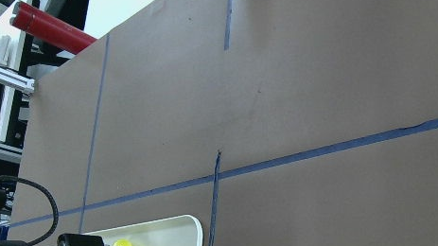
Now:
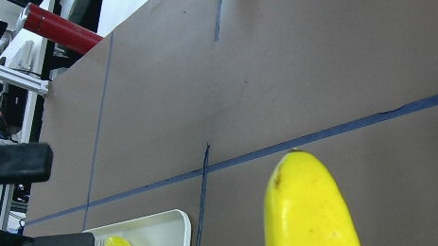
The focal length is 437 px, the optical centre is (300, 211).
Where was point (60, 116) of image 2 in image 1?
[49, 117]
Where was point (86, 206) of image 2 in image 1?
[82, 209]
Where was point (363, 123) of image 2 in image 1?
[383, 137]
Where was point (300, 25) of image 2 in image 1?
[316, 40]
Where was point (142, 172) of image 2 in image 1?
[146, 176]
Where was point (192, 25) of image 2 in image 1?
[199, 32]
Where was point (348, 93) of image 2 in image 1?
[367, 108]
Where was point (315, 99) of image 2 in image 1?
[333, 112]
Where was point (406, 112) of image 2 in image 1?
[426, 128]
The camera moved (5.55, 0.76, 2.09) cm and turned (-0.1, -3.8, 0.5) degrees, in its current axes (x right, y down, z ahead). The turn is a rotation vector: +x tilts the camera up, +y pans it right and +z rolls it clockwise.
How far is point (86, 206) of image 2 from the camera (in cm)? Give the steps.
Match in image 1: (82, 209)
Lens distortion: small
Corrected for the turn = (82, 209) rotated by (0.1, 3.8, -0.5) degrees = (117, 210)
Disparity in x = 117 − 86 = 31 px
Pixels from centre = 117 − 300 = -183 px
Depth = (focal length × move right − pixels from centre × move ahead) / disparity = (437 × 5.55 − (-183) × 2.09) / 31 = (2425.35 − (-382.47)) / 31 = 2807.82 / 31 = 90.6 cm
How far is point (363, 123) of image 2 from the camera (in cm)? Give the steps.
Match in image 1: (383, 137)
Lens distortion: small
Corrected for the turn = (383, 137) rotated by (0.1, 3.8, -0.5) degrees = (413, 134)
Disparity in x = 413 − 363 = 50 px
Pixels from centre = 413 − 300 = 113 px
Depth = (focal length × move right − pixels from centre × move ahead) / disparity = (437 × 5.55 − 113 × 2.09) / 50 = (2425.35 − 236.17) / 50 = 2189.18 / 50 = 43.8 cm
